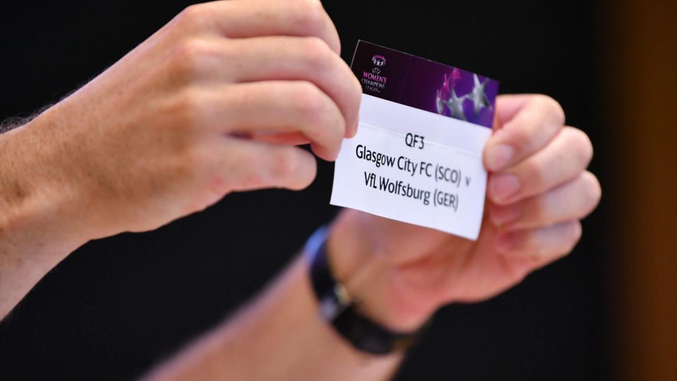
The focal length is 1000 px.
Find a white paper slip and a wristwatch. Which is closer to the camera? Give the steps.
White paper slip: pixel (417, 142), depth ≈ 37.9 cm
Wristwatch: pixel (348, 308), depth ≈ 48.6 cm
Compare the depths: 37.9 < 48.6
Closer: white paper slip
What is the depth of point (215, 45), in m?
0.329
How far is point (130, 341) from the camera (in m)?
0.545
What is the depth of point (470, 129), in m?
0.395
